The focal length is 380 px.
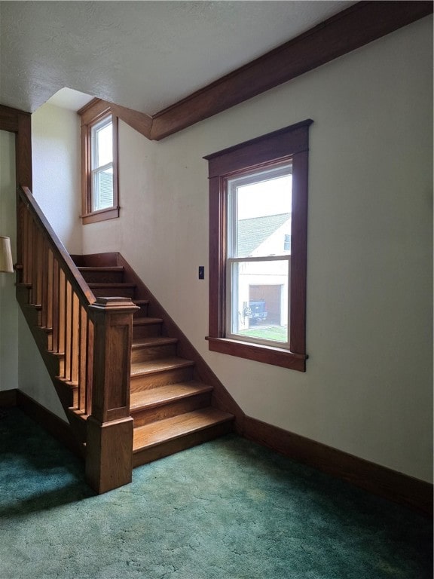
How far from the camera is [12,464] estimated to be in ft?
7.63

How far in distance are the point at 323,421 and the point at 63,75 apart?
2945 millimetres

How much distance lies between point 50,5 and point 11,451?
8.75 feet

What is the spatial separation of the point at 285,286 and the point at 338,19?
5.15 ft

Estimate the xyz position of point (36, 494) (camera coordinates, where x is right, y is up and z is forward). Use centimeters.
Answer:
(-96, -109, 200)

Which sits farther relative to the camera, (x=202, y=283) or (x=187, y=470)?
(x=202, y=283)

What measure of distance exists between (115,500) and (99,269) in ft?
7.84

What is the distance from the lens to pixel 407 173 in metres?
1.90

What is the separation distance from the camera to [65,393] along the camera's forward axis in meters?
2.54

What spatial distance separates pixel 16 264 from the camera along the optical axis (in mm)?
3344

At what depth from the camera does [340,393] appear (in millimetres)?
2207

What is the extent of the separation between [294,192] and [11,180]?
262 centimetres

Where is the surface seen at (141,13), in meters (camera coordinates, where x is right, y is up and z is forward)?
(-0.41, 1.48, 2.01)

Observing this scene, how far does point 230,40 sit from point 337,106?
766 millimetres

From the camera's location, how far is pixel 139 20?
2.07 meters

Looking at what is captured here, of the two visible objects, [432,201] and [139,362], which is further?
[139,362]

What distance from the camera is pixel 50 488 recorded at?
2051mm

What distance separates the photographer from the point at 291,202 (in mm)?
2498

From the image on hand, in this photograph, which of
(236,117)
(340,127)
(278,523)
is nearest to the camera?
(278,523)

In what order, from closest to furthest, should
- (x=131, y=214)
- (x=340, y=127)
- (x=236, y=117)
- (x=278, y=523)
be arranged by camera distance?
(x=278, y=523) → (x=340, y=127) → (x=236, y=117) → (x=131, y=214)

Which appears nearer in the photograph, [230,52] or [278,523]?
[278,523]

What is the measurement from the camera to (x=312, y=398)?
2354 mm

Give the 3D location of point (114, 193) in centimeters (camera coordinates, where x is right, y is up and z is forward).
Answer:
(-113, 106, 413)
